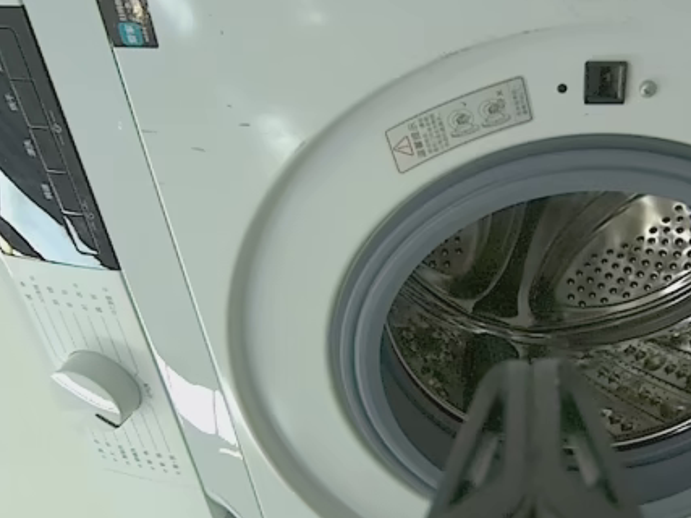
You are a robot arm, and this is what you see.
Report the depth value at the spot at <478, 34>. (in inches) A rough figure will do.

15 in.

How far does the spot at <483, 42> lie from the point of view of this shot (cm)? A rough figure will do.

39 cm.

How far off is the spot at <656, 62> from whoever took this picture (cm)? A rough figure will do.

40 cm.

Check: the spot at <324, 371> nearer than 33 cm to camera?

No.

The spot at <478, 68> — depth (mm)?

421 mm.

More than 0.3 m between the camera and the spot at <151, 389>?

Yes.

